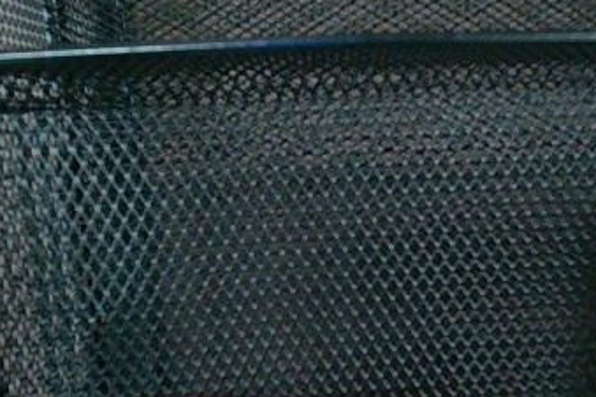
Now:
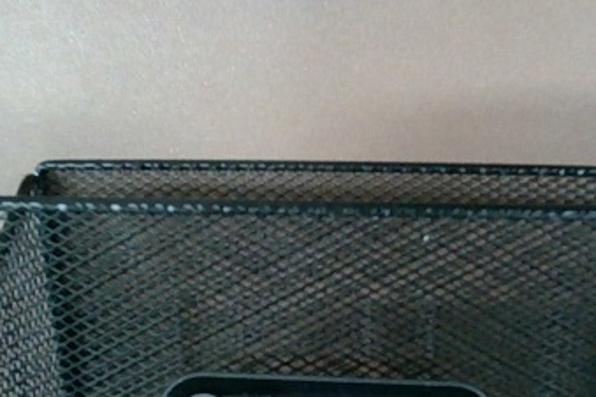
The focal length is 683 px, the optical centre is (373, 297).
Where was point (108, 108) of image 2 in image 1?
out of view
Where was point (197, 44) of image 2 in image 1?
out of view
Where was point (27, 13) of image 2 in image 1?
out of view
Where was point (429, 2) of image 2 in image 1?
out of view
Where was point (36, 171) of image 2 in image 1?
out of view
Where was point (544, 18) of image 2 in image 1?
out of view
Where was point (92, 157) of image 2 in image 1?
out of view
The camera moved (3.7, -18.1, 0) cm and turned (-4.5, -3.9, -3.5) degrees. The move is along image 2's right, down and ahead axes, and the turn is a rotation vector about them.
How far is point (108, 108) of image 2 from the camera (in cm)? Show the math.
In image 1: out of view, so can't triangulate
Depth ≈ 20.8 cm
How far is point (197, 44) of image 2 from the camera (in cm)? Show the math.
In image 1: out of view, so can't triangulate
Depth ≈ 20.2 cm
